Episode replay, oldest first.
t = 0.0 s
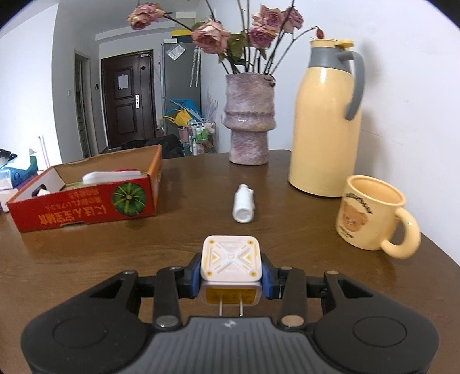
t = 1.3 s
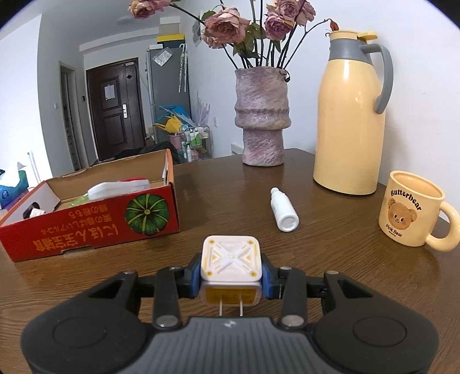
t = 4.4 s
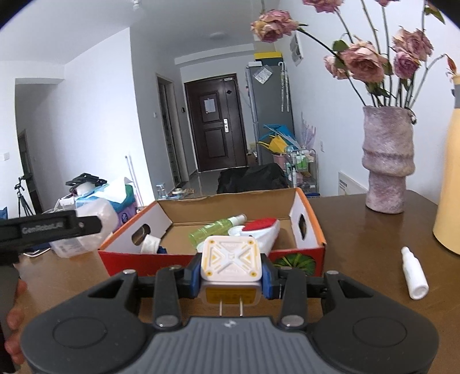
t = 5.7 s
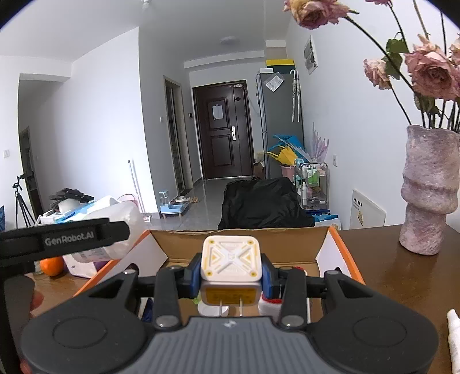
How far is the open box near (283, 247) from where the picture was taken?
35 cm.
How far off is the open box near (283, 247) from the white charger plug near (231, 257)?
25 cm.
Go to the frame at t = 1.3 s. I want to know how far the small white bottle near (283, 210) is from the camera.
28 cm.
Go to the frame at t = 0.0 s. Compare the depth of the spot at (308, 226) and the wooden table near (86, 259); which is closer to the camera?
The wooden table near (86, 259).
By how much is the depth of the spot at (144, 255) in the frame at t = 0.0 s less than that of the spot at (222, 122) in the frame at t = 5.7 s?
410 cm.
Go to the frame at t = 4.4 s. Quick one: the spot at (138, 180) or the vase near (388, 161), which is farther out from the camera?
The spot at (138, 180).
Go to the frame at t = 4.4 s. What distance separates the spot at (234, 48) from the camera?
354 cm.
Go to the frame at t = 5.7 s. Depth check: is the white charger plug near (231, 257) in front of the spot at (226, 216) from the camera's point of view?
Yes.
